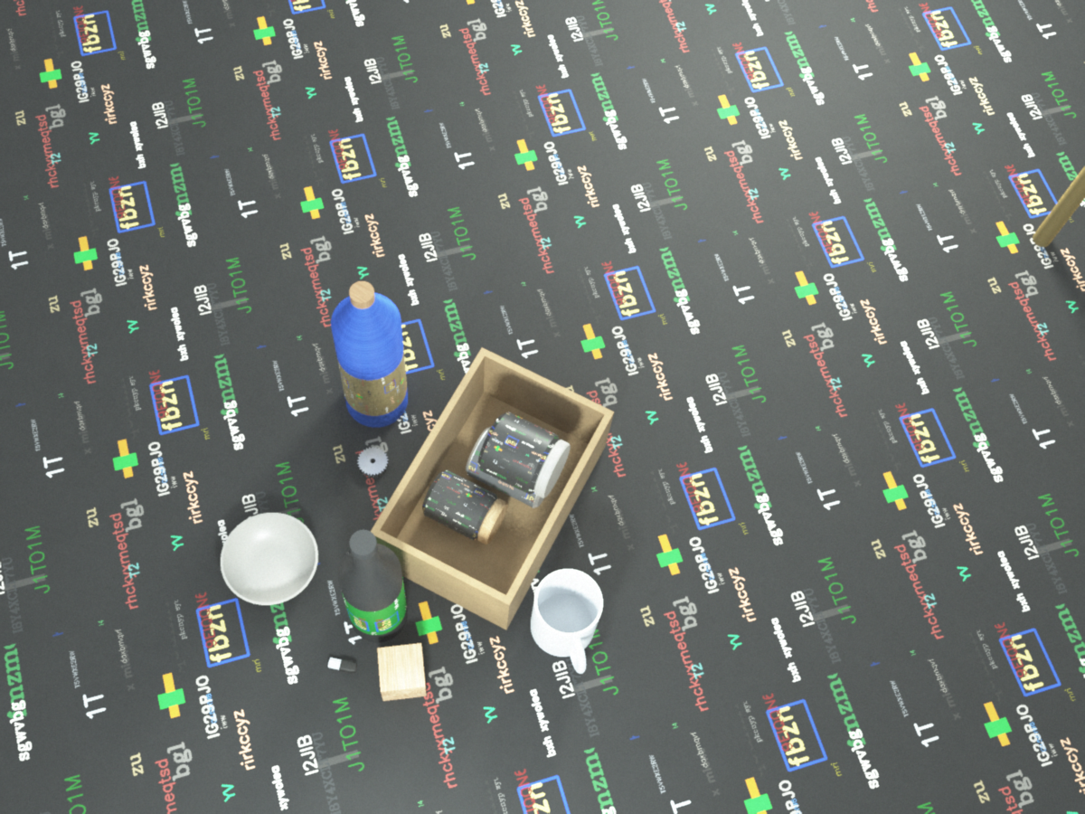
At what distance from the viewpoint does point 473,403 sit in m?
1.852

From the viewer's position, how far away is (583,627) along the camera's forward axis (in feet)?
5.732

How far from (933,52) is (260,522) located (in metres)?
1.341

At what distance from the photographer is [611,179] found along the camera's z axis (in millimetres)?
2048

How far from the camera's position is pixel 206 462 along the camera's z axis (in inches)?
71.57

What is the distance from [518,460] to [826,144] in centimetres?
80.8

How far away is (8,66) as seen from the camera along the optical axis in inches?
81.61

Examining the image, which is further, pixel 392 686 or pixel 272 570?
pixel 272 570

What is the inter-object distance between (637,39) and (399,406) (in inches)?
30.65

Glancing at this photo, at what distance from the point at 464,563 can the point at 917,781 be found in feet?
2.143

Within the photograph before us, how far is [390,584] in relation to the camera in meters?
1.555

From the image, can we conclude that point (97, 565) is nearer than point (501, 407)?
Yes

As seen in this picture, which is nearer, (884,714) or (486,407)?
(884,714)

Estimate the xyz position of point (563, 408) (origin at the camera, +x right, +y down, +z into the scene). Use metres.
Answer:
(0.029, 0.002, 1.796)

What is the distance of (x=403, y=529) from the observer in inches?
70.49

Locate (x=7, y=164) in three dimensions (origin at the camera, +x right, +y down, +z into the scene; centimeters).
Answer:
(-81.4, -36.9, 199.9)

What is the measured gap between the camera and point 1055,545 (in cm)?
183.7
